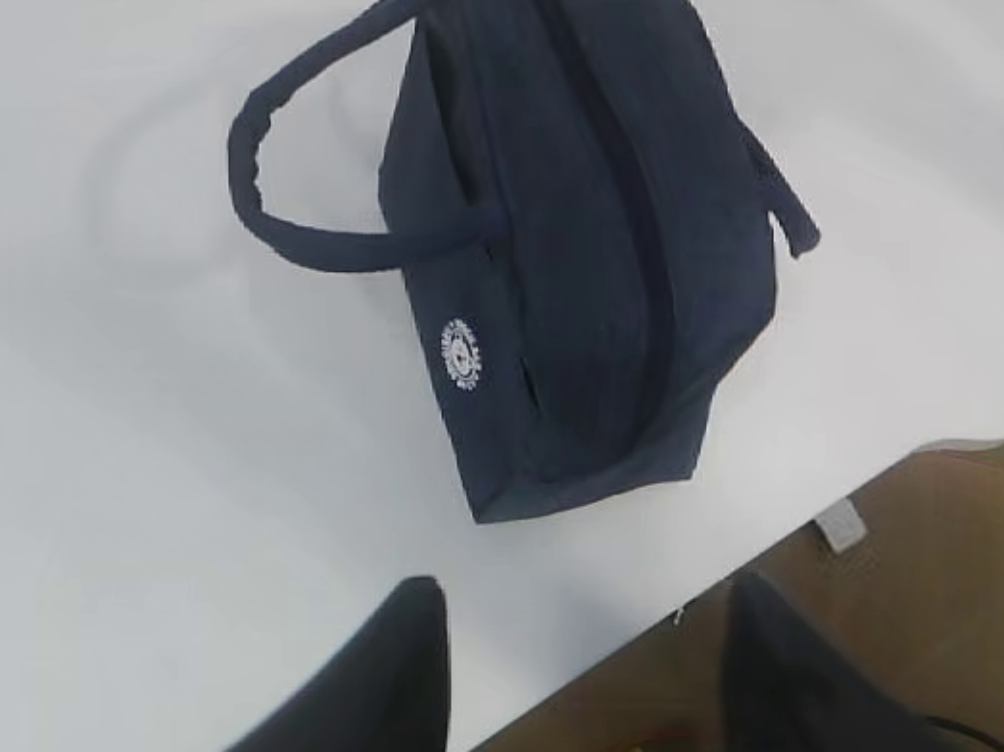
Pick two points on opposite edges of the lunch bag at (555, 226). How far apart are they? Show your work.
True size ~ 23.0 cm
Opposite edges: (379, 2), (705, 417)
Size in pixels = sqrt((705 - 379)**2 + (417 - 2)**2) = 528 px
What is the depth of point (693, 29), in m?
0.397
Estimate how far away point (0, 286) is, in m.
0.466
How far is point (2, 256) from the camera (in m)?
0.473
